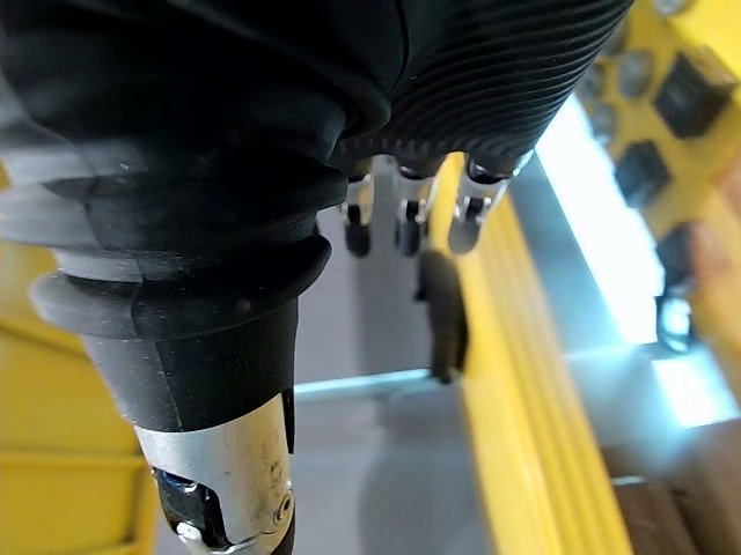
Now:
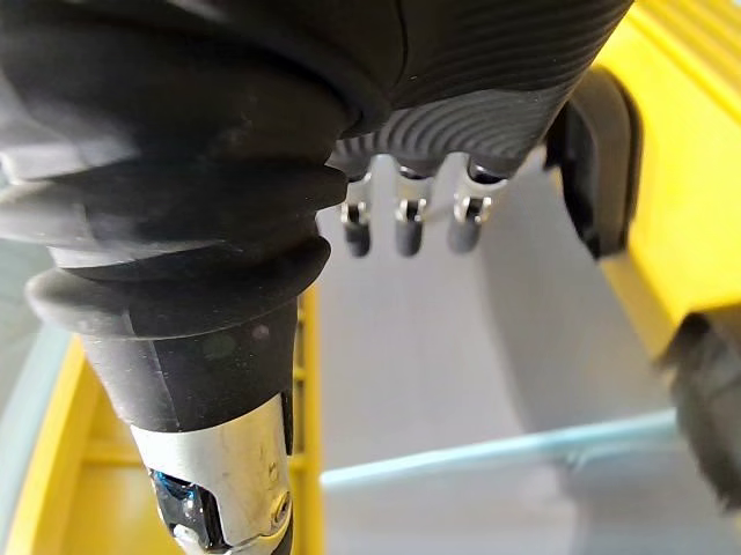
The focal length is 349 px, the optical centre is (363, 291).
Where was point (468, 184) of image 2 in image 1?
on the gripper
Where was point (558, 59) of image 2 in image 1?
on the gripper
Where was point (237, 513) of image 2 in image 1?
on the gripper
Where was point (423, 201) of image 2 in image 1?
on the gripper
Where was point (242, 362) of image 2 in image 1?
on the gripper
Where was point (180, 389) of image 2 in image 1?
on the gripper
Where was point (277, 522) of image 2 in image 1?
on the gripper
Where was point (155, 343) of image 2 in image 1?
on the gripper
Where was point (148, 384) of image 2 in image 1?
on the gripper
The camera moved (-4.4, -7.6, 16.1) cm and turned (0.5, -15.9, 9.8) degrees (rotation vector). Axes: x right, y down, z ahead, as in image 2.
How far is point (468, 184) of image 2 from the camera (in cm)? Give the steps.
In image 1: it moves with the camera, so can't triangulate
Estimated depth ≈ 15.2 cm
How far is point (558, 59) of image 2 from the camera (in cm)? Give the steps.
In image 1: it moves with the camera, so can't triangulate
Estimated depth ≈ 7.1 cm
